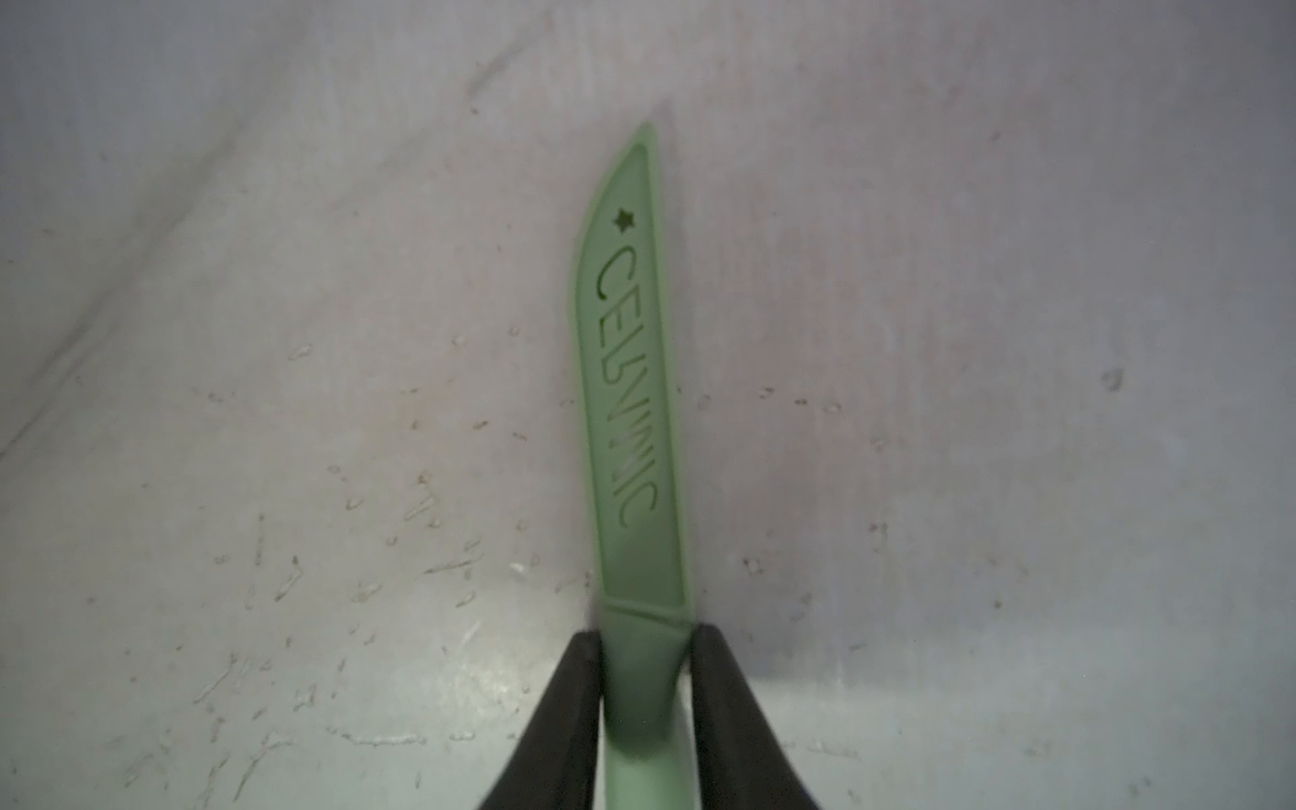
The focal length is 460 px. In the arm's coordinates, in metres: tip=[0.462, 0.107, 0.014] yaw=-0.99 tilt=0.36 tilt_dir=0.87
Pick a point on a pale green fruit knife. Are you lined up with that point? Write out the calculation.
Pale green fruit knife: pixel (631, 392)
Going straight down, the gripper lands at: (642, 656)
Gap right in the image ≈ -0.003 m
Gap up in the image ≈ 0.052 m
Image right, in the arm's axes = (cos(yaw), sin(yaw)) = (cos(-0.99), sin(-0.99)) = (0.549, -0.836)
Image up, in the arm's axes = (-sin(yaw), cos(yaw)) = (0.836, 0.549)
Move = gap right × image right + gap up × image up = -0.003 × (0.549, -0.836) + 0.052 × (0.836, 0.549) = (0.042, 0.031) m
Target = tip + move = (0.462, 0.107) + (0.042, 0.031) = (0.504, 0.138) m
Length of the move = √(0.042² + 0.031²) = 0.052 m
Lined up (within 0.02 m)? 0.052 ≥ 0.02, so no
